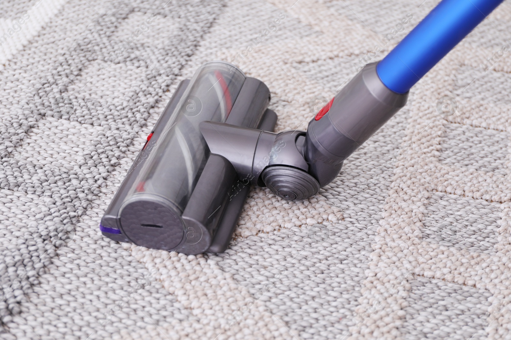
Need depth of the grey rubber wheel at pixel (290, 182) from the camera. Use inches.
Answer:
24.3 in
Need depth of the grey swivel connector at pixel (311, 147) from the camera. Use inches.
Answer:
23.7 in
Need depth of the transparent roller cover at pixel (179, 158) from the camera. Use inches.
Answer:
23.9 in
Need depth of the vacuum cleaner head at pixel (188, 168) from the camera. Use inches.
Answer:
23.9 in
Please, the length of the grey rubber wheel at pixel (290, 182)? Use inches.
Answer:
2.1 in
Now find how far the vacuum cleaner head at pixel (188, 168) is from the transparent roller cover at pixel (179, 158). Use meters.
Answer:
0.012 m
